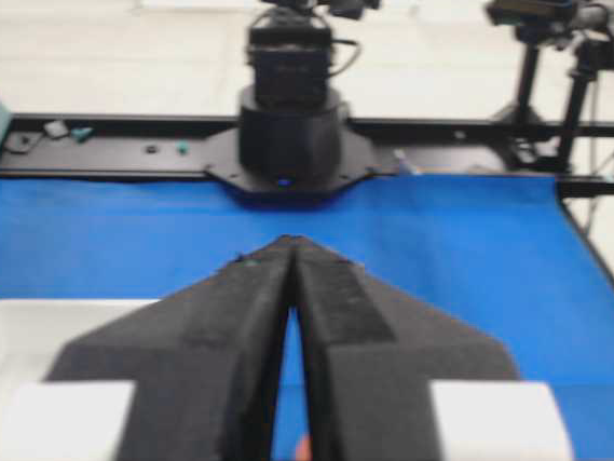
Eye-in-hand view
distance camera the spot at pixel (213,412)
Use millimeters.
Around 76 millimeters.
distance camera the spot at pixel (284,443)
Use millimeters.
Around 498 millimeters.
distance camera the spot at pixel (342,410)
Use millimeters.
Around 79 millimeters.
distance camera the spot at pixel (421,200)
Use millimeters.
Around 799 millimeters.
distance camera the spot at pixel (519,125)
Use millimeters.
Around 932 millimeters.
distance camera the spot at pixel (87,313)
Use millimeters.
Around 553 millimeters.
